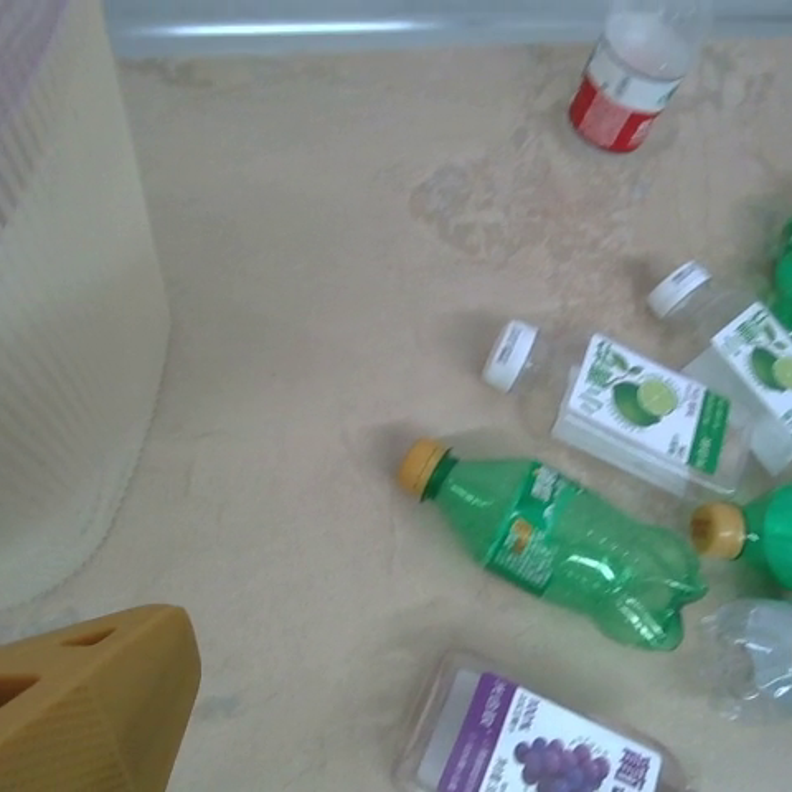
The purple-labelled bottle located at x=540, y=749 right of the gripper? Yes.
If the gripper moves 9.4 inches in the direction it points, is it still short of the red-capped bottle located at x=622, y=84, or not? Yes.
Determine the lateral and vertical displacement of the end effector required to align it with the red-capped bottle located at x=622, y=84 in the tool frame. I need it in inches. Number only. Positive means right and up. 3.4, 2.7
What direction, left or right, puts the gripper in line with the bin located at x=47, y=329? left
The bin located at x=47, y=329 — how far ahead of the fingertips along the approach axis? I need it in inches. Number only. 4.6
